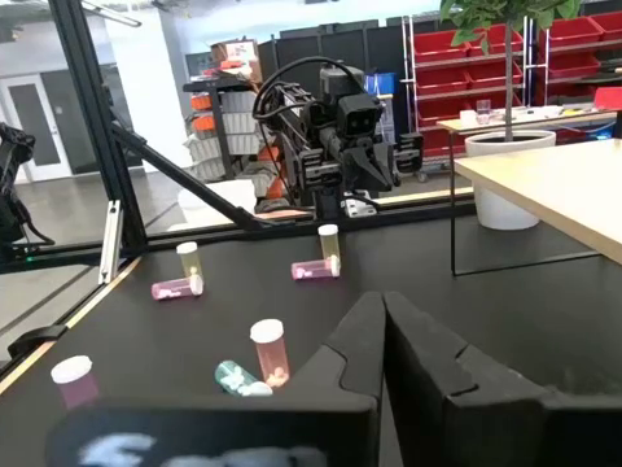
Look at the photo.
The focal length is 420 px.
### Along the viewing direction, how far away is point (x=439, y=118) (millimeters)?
4458

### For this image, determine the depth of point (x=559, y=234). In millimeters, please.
604

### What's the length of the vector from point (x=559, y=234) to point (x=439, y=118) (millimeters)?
4178

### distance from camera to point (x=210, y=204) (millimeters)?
754

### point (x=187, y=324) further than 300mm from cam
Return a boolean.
true

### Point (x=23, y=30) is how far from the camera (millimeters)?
4468

